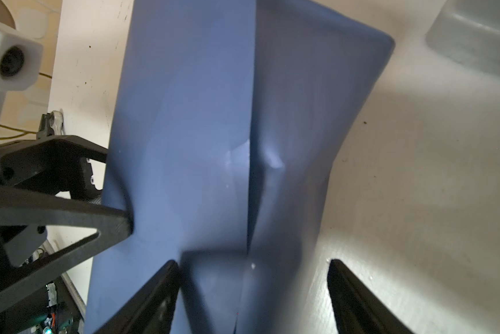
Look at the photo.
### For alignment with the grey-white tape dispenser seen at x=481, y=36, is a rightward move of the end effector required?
yep

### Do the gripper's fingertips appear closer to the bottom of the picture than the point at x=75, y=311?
nope

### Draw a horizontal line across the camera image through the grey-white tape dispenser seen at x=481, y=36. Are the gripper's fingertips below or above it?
below

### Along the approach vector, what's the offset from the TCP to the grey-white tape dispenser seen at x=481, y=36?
3.8 cm

